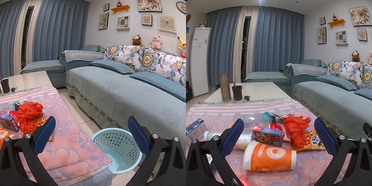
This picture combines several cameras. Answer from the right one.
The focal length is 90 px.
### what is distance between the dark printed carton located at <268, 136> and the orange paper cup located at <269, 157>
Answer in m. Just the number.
0.075

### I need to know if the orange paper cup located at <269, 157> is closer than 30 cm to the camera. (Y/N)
Y

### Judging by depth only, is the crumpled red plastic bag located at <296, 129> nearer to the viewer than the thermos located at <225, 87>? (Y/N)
Y

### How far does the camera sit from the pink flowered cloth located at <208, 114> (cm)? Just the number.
34.5

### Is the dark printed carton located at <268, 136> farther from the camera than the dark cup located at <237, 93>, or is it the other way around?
dark cup

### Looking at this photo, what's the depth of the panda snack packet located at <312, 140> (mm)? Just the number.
237

